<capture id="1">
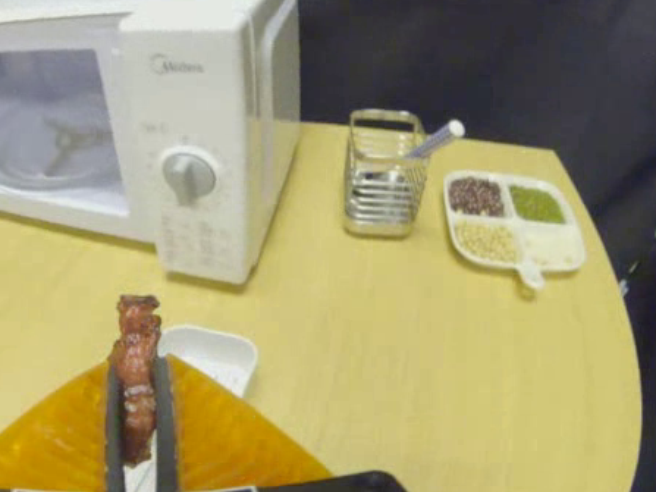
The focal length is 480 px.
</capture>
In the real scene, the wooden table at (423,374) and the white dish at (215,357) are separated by 167 millimetres, point to point.
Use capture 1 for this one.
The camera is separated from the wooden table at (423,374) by 367 millimetres.
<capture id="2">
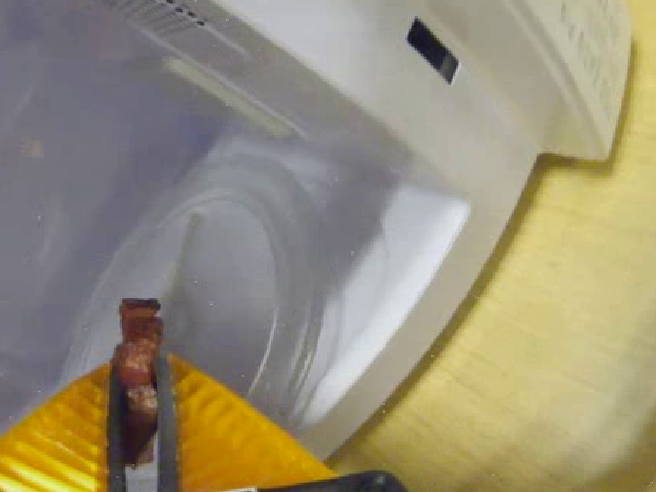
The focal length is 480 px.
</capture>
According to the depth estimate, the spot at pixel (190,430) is 109 millimetres from the camera.
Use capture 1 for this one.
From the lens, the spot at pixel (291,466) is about 94 millimetres away.
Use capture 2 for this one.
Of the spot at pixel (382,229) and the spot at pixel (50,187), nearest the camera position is the spot at pixel (382,229).
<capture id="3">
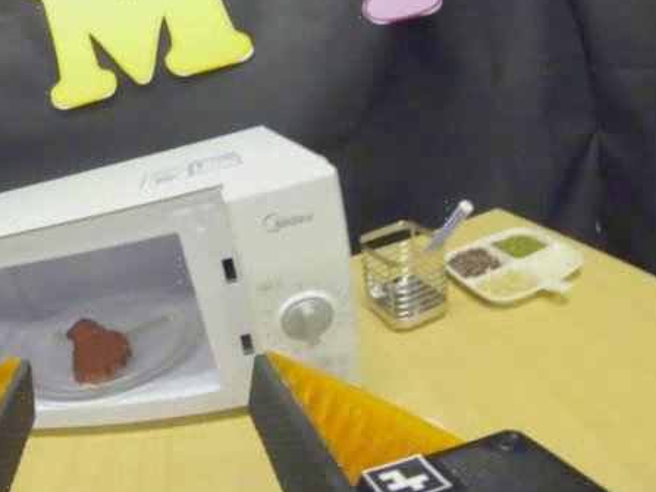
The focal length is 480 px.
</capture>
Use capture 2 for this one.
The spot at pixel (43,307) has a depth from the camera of 325 millimetres.
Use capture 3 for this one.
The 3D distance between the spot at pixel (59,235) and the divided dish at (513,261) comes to 578 millimetres.
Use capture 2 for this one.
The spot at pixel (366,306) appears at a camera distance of 186 millimetres.
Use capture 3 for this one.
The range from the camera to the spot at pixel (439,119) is 855 millimetres.
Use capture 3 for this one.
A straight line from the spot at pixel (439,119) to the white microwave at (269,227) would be 624 millimetres long.
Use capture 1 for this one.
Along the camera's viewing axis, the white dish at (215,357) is 332 millimetres out.
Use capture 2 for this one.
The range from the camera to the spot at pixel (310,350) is 193 millimetres.
